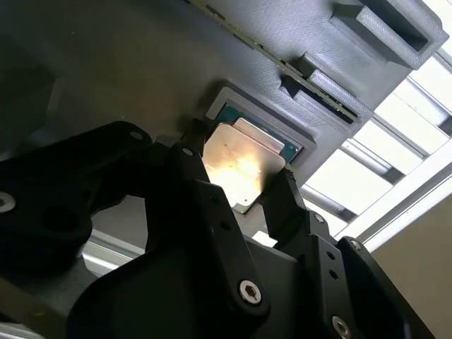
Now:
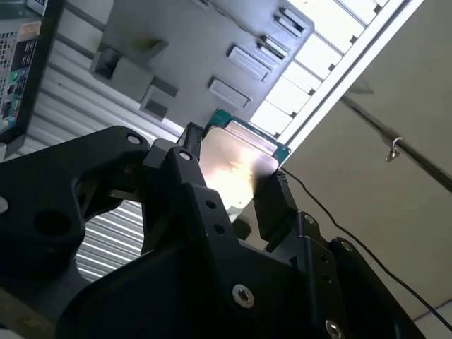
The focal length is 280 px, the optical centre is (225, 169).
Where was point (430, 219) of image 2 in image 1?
out of view
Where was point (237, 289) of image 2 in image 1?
on the gripper
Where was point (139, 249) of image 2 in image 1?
out of view
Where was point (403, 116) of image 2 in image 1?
hidden
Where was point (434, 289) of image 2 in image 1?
out of view
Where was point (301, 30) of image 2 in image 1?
[417, 47]
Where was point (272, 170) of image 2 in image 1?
moved
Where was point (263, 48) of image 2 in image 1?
[300, 97]
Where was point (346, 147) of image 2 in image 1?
hidden
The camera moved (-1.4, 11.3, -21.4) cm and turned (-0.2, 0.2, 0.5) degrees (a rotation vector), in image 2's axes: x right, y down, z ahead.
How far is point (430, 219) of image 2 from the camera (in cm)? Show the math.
Match in image 1: out of view, so can't triangulate
Estimated depth ≈ 165.3 cm
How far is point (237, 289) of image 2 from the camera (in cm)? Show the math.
Match in image 1: it moves with the camera, so can't triangulate
Estimated depth ≈ 6.3 cm
